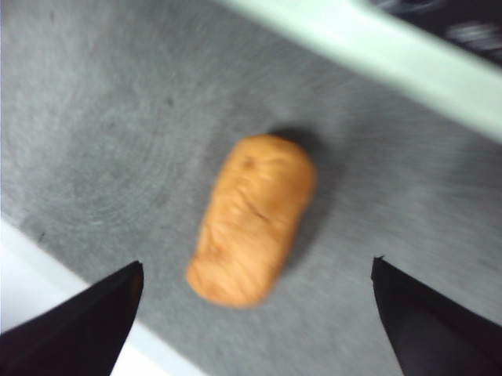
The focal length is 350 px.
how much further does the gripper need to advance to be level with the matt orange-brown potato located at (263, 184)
I'd say 2.0 inches.
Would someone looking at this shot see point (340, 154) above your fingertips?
Yes.
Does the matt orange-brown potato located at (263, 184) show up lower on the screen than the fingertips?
No.
